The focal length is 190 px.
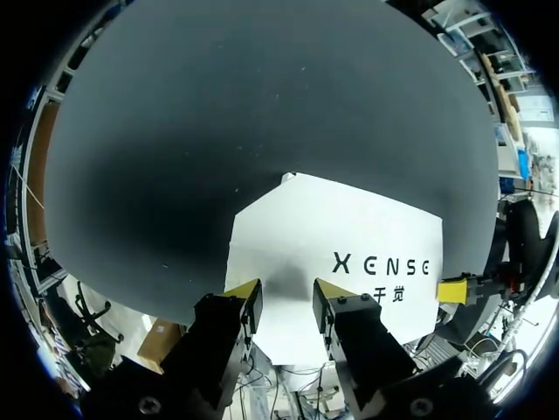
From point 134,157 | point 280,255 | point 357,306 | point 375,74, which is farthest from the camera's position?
point 375,74

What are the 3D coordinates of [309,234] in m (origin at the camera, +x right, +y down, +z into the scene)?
(0.015, 0.012, 0.128)

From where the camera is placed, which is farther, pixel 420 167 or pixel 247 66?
pixel 420 167

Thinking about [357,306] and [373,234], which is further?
[373,234]

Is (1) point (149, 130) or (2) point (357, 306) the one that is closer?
(2) point (357, 306)

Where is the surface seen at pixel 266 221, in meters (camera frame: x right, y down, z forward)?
(-0.014, 0.004, 0.127)

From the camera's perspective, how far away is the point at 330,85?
17.0 cm

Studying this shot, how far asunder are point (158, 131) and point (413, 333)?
353 millimetres

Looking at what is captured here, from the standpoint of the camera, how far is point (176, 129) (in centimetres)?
15.0

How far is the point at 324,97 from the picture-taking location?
0.171m

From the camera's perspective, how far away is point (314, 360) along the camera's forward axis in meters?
0.111

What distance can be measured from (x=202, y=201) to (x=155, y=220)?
60 mm

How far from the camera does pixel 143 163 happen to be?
0.147 metres

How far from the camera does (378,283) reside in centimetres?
13.2

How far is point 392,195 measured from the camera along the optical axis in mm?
202

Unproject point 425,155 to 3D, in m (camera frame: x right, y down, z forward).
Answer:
(0.205, -0.090, 0.206)

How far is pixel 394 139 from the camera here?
19.3 centimetres

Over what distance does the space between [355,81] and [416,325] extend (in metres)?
0.294

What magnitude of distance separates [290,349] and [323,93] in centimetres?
24.6

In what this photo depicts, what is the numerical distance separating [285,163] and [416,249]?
157 millimetres

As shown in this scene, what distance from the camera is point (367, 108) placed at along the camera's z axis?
0.181m

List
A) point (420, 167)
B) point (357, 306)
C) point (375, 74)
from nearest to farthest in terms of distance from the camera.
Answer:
point (357, 306)
point (375, 74)
point (420, 167)

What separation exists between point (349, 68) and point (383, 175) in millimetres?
147
